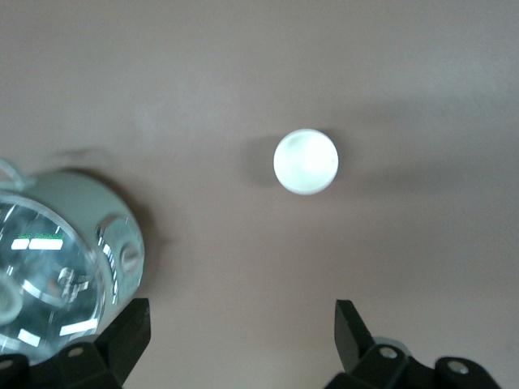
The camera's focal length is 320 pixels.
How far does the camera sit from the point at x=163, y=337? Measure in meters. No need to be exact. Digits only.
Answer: 0.56
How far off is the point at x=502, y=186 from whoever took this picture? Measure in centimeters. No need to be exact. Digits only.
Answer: 45
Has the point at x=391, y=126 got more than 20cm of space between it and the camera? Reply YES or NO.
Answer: YES
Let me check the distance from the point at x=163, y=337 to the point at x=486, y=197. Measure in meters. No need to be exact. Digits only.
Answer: 0.57
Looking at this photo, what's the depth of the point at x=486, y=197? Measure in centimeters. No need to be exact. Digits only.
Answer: 46
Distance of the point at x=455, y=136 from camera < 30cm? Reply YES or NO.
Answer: NO
